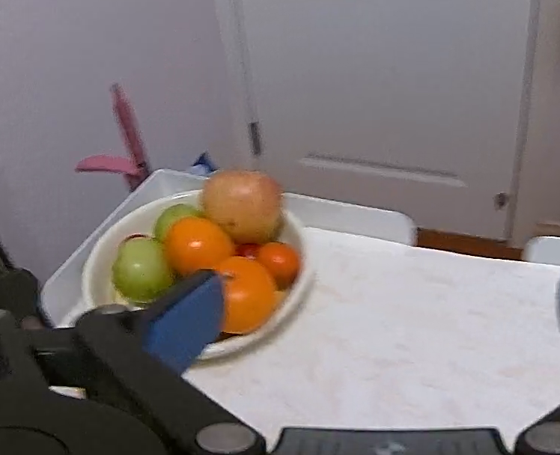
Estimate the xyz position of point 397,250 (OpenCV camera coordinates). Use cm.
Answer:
(10.6, 2.1, 50.1)

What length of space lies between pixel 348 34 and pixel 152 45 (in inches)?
19.20

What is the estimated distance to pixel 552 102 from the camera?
120.8 centimetres

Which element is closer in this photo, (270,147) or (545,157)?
(545,157)

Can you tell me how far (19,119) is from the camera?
3.050ft

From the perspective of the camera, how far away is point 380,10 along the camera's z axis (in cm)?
125.2

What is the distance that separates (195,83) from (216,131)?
0.608 ft

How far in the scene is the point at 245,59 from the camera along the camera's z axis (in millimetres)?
1505

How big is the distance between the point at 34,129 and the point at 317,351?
0.776m

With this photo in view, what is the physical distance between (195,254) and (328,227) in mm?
147

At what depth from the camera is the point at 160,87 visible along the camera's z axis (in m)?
1.305

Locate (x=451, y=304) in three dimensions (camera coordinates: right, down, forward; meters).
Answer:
(0.139, 0.066, 0.447)

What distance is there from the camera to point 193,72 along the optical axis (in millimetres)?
1416

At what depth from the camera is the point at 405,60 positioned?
130.5cm

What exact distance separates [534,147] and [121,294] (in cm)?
117.5

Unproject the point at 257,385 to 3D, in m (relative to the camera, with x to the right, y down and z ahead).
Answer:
(-0.020, 0.120, 0.414)

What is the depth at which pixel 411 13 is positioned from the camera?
122.2 centimetres

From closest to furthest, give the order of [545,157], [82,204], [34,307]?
[34,307] < [82,204] < [545,157]

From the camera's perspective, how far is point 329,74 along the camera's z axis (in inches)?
56.13

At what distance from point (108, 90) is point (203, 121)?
409mm

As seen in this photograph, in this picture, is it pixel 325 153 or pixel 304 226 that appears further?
pixel 325 153

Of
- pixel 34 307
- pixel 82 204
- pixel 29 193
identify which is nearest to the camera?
pixel 34 307

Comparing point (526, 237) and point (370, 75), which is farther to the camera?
point (526, 237)
